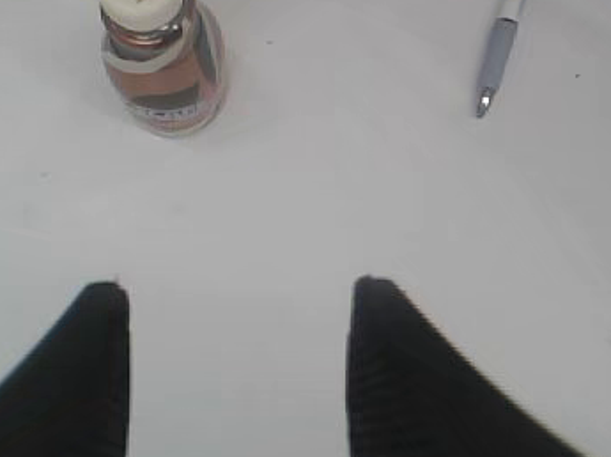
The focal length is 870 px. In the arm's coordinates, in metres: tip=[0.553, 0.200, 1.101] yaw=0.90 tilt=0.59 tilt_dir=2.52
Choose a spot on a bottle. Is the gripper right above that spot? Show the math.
Bottle: pixel (163, 50)
Spot straight below the gripper: (248, 321)
Error right in the picture ≈ -0.033 m
Error up in the picture ≈ 0.108 m
Picture right, in the arm's axes = (cos(yaw), sin(yaw)) = (cos(0.90), sin(0.90)) = (0.622, 0.783)
Picture up, in the arm's axes = (-sin(yaw), cos(yaw)) = (-0.783, 0.622)
Move = error right × picture right + error up × picture up = -0.033 × (0.622, 0.783) + 0.108 × (-0.783, 0.622) = (-0.105, 0.041) m
Target = tip + move = (0.553, 0.200) + (-0.105, 0.041) = (0.448, 0.241) m
Distance to move = √((-0.105)² + 0.041²) = 0.113 m
Lined up (within 0.02 m)? 0.113 ≥ 0.02, so no
